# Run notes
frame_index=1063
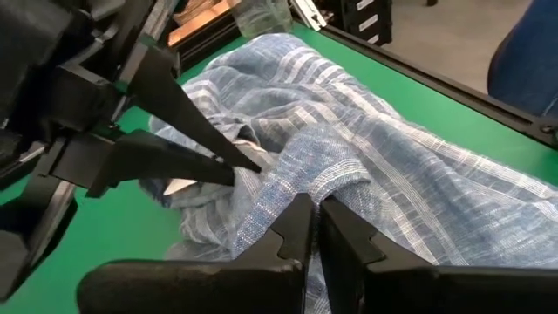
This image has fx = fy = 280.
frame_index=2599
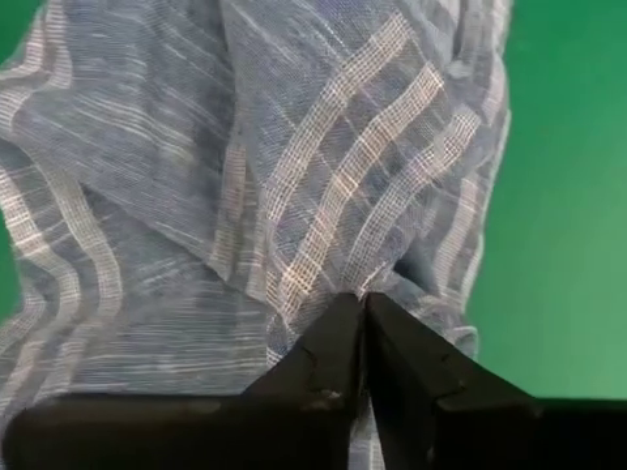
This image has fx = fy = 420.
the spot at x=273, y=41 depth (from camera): 12 centimeters
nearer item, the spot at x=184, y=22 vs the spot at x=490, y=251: the spot at x=184, y=22
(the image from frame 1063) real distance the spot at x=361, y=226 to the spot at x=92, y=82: 11 centimeters
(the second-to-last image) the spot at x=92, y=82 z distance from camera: 11 centimeters
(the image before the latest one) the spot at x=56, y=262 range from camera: 28 centimeters
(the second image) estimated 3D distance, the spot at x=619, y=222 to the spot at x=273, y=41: 19 centimeters
